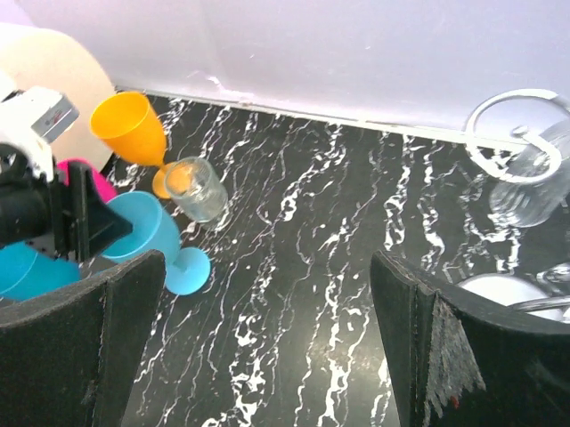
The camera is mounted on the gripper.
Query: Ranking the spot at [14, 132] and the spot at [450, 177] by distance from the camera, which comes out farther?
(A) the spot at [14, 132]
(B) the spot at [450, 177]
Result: B
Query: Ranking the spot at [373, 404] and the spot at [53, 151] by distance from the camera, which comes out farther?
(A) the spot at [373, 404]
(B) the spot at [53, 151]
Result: B
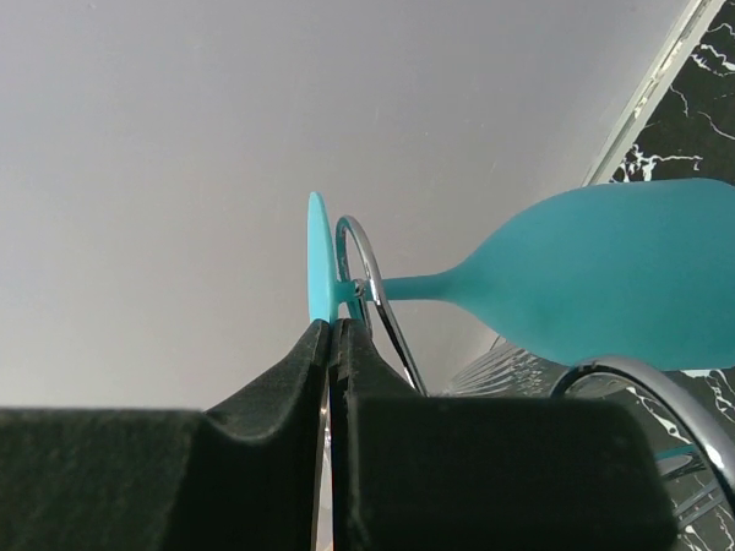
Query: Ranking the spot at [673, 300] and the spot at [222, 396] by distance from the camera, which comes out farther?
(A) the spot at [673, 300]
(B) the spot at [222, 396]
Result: B
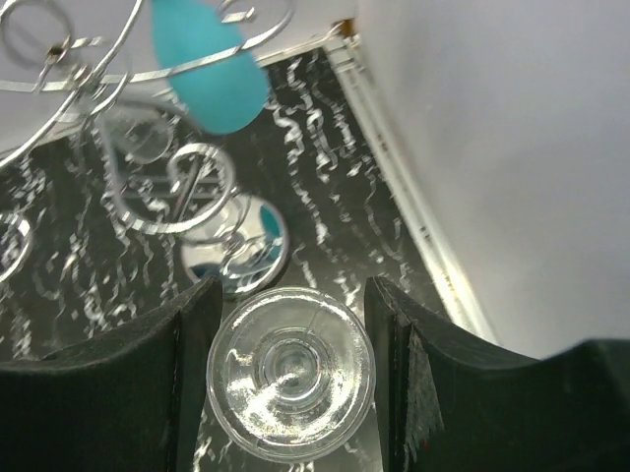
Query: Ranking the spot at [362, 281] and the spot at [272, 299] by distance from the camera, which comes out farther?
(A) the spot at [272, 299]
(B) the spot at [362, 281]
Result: B
